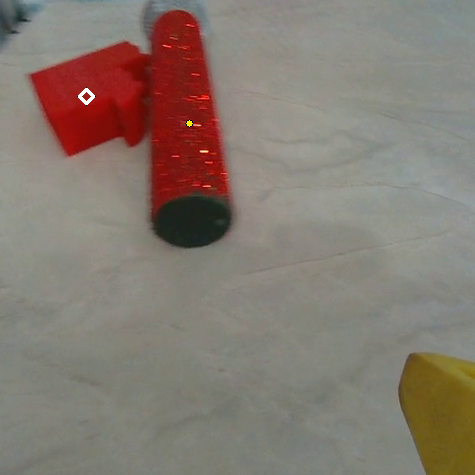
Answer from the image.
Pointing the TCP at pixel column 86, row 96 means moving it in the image up.
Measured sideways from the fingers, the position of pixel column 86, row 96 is 6.1 cm left.
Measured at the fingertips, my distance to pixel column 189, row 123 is 15.4 cm.
